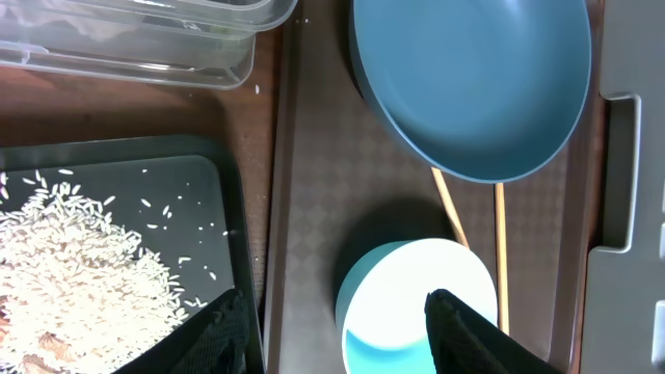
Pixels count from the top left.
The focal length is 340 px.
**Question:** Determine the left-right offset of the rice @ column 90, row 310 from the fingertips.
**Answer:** 13.7cm to the left.

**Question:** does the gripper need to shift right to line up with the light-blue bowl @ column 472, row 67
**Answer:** Yes.

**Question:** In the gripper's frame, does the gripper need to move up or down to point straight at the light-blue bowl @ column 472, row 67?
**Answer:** Up.

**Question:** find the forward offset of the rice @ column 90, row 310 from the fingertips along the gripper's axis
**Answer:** 6.8cm.

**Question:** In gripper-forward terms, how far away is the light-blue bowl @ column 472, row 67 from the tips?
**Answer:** 22.3cm.

